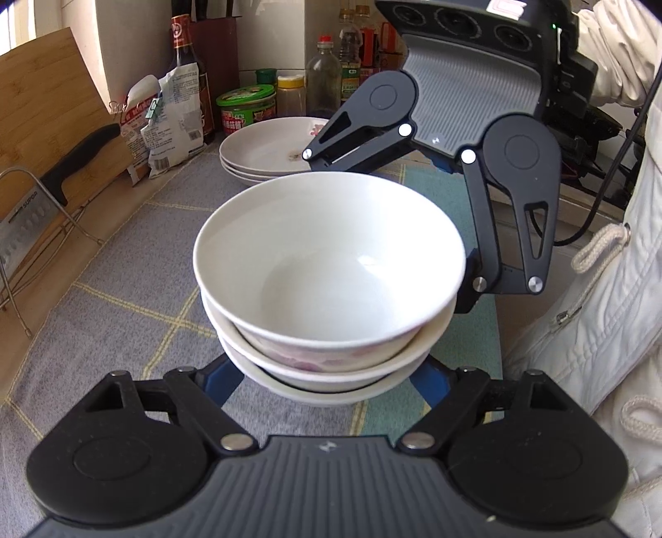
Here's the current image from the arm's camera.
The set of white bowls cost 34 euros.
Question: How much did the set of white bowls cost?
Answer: 34 euros

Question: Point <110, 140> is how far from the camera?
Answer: The z-distance from the camera to point <110, 140> is 28.8 cm.

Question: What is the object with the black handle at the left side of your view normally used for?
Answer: Cutting and chopping food

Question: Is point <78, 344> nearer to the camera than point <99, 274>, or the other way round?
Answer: Weighing point <99, 274> against point <78, 344> for camera distance, the nearer is point <78, 344>.

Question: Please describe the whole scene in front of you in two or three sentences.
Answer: A stack of white bowls sits on a grey cloth with yellow lines, with a black gripper in the foreground and another black gripper reaching in from the upper right. Behind the bowls are some white plates, bottles, a green-lidded tub and a few packets. A wooden board and a large knife are on the left, and someone or something in white fabric is at the right edge.

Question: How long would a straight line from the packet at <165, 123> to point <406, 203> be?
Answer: The segment joining the packet at <165, 123> and point <406, 203> has a length of 40.9 cm.

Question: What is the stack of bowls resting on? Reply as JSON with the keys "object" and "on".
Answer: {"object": "stack of bowls", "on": "cloth"}

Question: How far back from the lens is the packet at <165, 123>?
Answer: The camera sees the packet at <165, 123> at a depth of 37.0 cm.

